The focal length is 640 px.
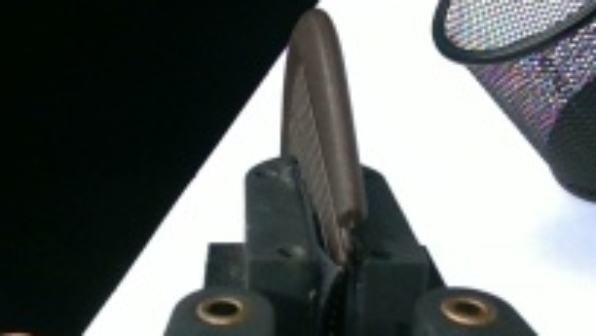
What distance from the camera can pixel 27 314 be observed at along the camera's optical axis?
47.22 inches

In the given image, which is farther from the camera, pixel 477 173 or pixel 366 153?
pixel 366 153

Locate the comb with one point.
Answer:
(319, 109)

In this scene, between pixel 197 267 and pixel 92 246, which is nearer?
pixel 197 267

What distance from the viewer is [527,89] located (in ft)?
0.779

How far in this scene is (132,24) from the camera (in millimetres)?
1268

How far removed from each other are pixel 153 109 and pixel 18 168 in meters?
0.296

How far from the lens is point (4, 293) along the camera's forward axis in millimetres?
1168

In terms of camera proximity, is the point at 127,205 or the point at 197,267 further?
the point at 127,205

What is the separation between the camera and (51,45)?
116.9cm

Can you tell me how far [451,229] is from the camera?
330 mm

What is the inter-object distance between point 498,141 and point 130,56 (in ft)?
3.444

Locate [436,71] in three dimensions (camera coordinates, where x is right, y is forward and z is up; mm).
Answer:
(91, 426, 64)

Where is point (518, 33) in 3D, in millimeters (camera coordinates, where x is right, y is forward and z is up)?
(97, 287, 59)

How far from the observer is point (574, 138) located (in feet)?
0.825

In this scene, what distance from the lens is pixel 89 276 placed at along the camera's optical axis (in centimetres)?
126.2

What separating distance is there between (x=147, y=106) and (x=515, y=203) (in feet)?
3.572

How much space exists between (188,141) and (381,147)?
39.35 inches
